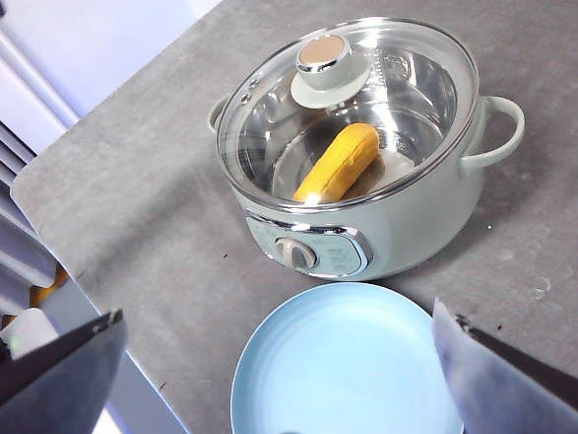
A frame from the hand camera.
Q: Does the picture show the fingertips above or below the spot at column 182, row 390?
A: The fingertips appear above the spot at column 182, row 390 in the picture.
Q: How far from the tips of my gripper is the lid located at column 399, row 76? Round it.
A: I'd put it at 39 centimetres.
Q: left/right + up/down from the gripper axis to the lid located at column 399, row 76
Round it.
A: Shift 12 centimetres right and 6 centimetres up.
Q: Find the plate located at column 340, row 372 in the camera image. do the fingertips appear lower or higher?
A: The fingertips are higher in the camera image.
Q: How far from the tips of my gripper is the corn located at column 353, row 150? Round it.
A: I'd put it at 33 centimetres.
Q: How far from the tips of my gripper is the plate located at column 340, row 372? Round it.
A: I'd put it at 4 centimetres.
